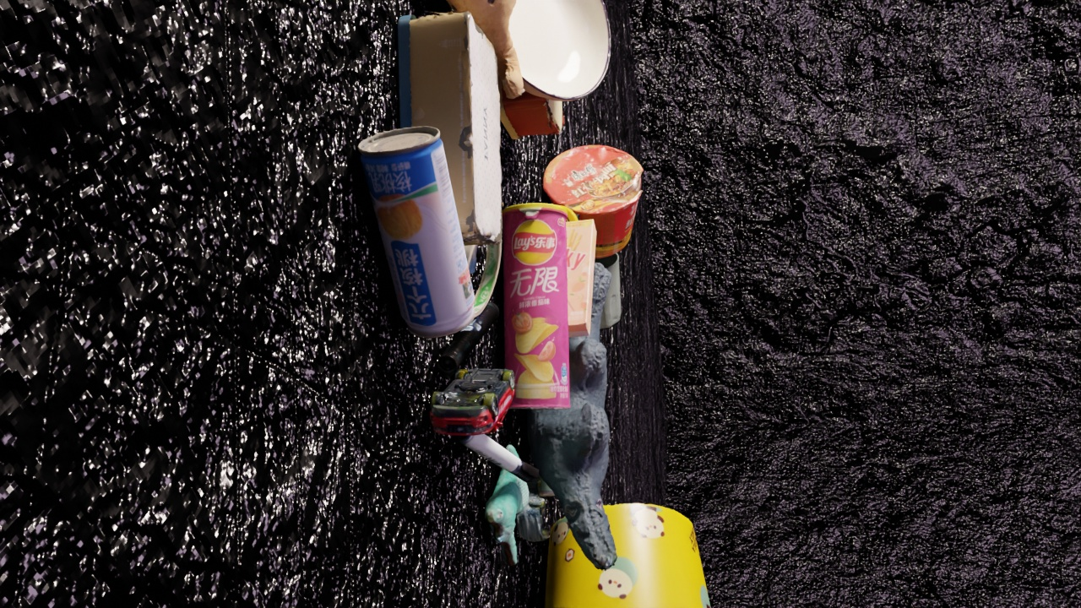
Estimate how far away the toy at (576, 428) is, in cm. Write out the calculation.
Opposite edges: (596, 263), (602, 570)
Actual span ≈ 34.4 cm
Span in pixels = √((602 - 596)² + (570 - 263)²) = 307 px
Focal length ≈ 770 px
Depth = focal length · actual span / span in pixels = 770 · 34.4 / 307 = 86.3 cm
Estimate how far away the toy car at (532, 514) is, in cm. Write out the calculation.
Opposite edges: (538, 479), (535, 542)
Actual span ≈ 6.7 cm
Span in pixels = √((538 - 535)² + (542 - 479)²) = 63 px
Depth = focal length · actual span / span in pixels = 770 · 6.7 / 63 = 81.9 cm
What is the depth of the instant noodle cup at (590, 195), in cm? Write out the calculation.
Opposite edges: (598, 144), (598, 258)
Actual span ≈ 16.0 cm
Span in pixels = 258 - 144 = 114 px
Depth = focal length · actual span / span in pixels = 770 · 16.0 / 114 = 108.1 cm
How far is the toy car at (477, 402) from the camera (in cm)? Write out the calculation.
Opposite edges: (430, 402), (512, 402)
Actual span ≈ 6.6 cm
Span in pixels = 512 - 430 = 82 px
Depth = focal length · actual span / span in pixels = 770 · 6.6 / 82 = 62.0 cm
